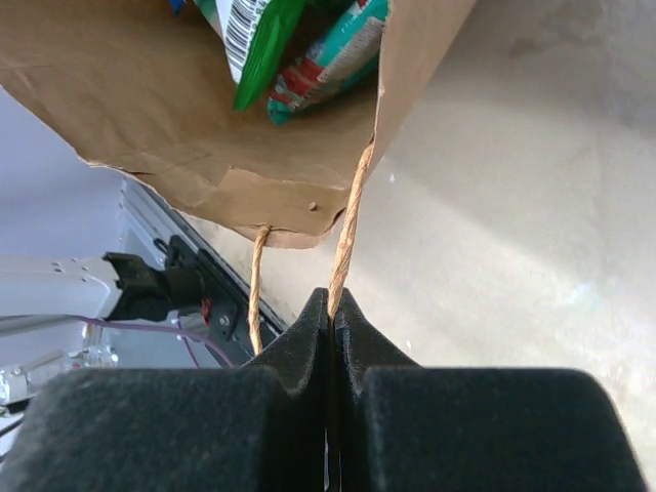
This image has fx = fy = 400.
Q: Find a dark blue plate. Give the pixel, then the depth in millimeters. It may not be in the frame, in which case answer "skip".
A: skip
Q: What's the distance from my viewpoint to point x=189, y=468? Answer in a sentence.
A: It's roughly 29 millimeters from the lens.
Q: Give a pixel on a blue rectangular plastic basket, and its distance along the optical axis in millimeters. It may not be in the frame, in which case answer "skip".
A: skip
Q: Tell me how far it is between point x=337, y=206 and point x=505, y=23. Tell me briefly.
A: roughly 255 millimeters
